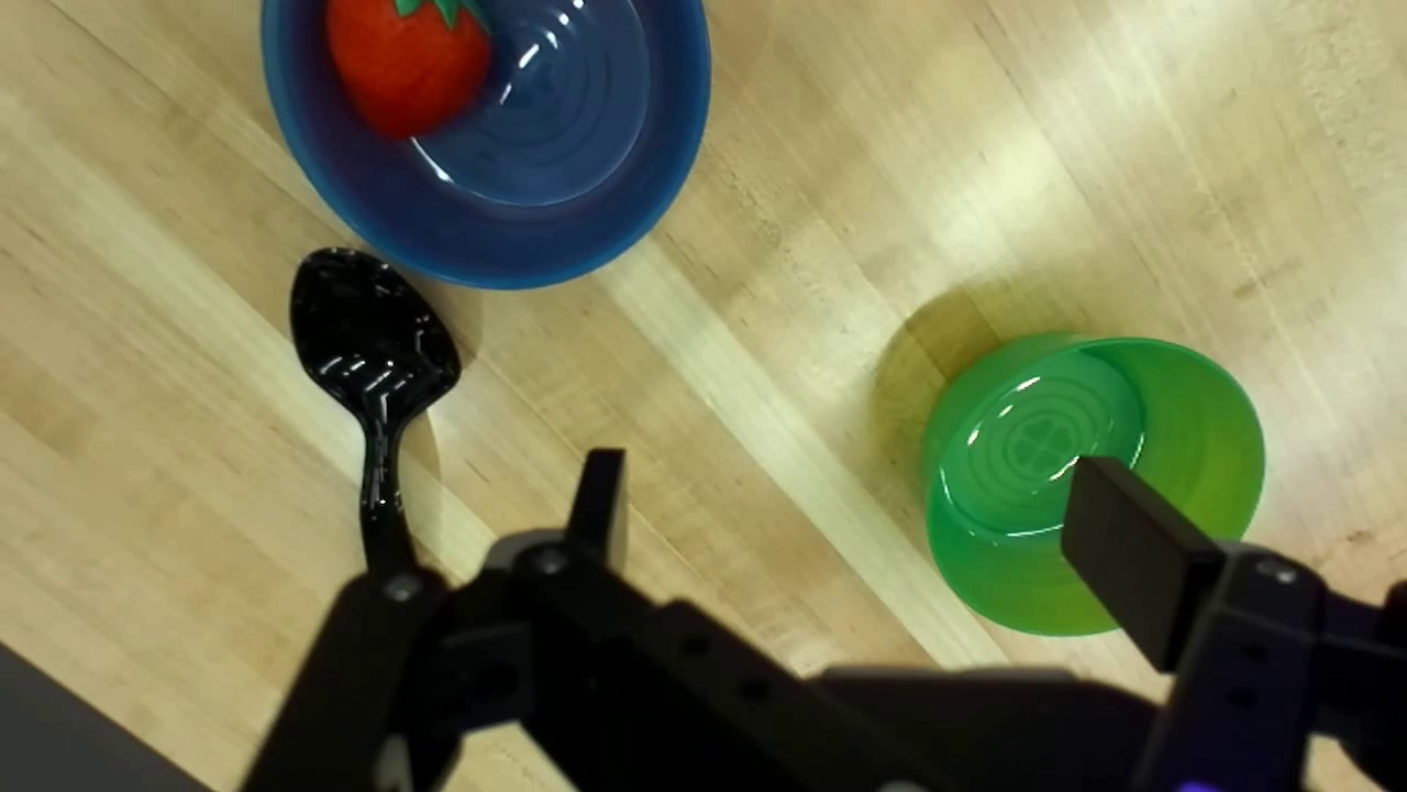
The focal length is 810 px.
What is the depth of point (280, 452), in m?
0.326
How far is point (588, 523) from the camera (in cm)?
12.5
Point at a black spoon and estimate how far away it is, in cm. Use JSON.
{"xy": [379, 461], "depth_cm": 30.3}
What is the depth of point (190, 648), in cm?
36.1
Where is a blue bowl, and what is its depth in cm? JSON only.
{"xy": [549, 237], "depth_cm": 25.7}
